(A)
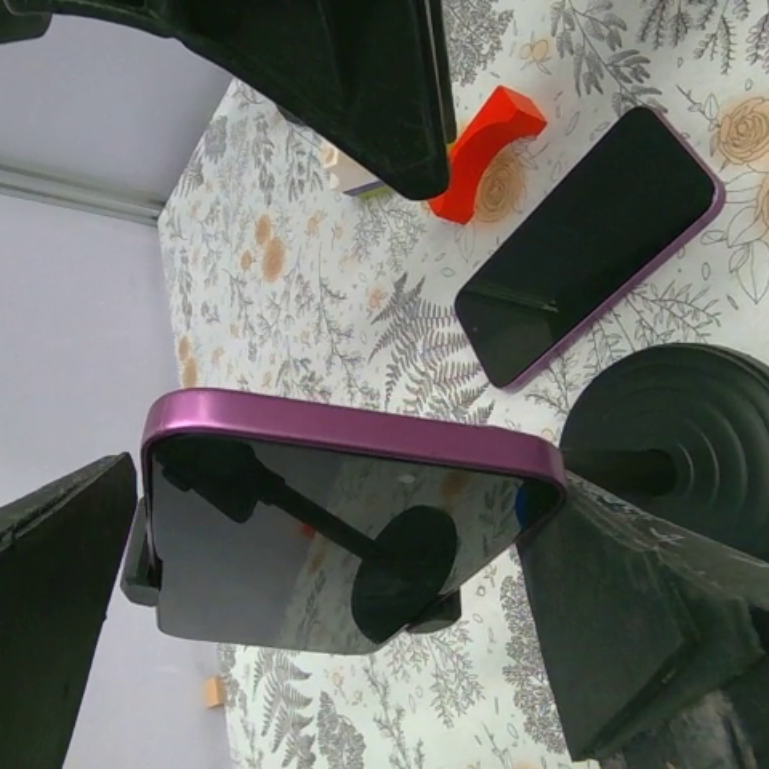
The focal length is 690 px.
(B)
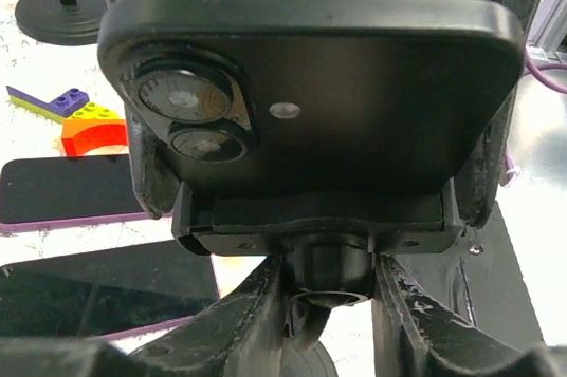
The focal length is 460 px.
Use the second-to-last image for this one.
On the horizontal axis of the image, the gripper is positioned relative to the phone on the left.
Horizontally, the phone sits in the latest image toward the left.
